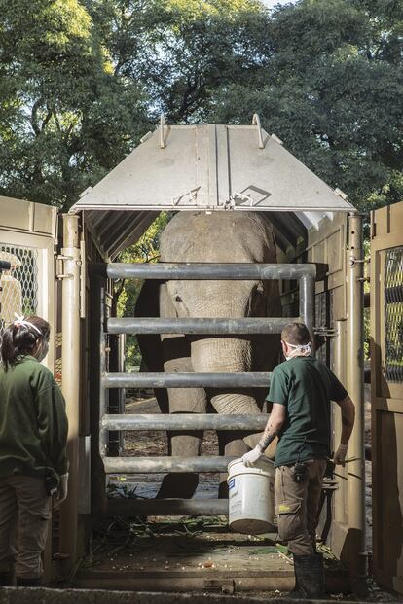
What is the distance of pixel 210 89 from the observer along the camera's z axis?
87.5 feet

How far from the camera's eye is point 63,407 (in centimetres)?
502

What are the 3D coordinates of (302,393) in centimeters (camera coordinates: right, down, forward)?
(61, 55, 558)

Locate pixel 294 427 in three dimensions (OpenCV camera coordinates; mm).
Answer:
(563, 760, 5594)

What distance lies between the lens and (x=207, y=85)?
27219 mm

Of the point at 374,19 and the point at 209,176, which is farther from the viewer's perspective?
the point at 374,19

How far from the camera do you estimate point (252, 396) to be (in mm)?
7188

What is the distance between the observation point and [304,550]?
18.0ft

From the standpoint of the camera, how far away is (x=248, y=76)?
86.0ft

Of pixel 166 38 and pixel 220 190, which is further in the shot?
pixel 166 38

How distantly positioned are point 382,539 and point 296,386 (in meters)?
1.31

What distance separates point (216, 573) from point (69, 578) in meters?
0.96

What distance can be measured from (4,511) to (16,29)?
64.1 ft

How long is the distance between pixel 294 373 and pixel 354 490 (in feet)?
3.69

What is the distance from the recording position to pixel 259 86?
84.8 ft

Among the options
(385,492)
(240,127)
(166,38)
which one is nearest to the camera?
(385,492)

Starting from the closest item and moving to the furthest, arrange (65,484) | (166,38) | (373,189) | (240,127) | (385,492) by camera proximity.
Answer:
(65,484) → (385,492) → (240,127) → (373,189) → (166,38)

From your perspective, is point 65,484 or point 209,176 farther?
point 209,176

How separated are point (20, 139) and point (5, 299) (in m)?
17.2

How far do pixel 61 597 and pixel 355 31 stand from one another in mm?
25542

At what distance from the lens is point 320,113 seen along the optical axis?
23.2m

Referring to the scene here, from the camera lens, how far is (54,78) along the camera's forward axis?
22.3m

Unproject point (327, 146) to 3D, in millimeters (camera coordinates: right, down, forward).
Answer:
(3184, -3933, 23344)
